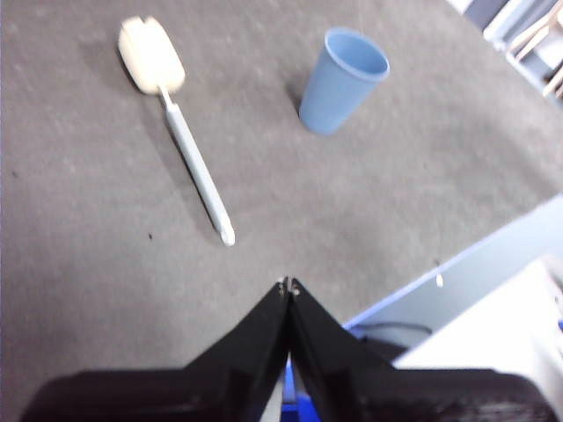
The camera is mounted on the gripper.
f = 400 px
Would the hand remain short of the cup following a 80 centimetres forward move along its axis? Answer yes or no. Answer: No.
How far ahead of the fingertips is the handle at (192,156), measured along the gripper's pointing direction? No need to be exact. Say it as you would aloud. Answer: Twenty-eight centimetres.
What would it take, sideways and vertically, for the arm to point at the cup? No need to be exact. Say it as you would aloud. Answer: Six centimetres to the right / six centimetres up.
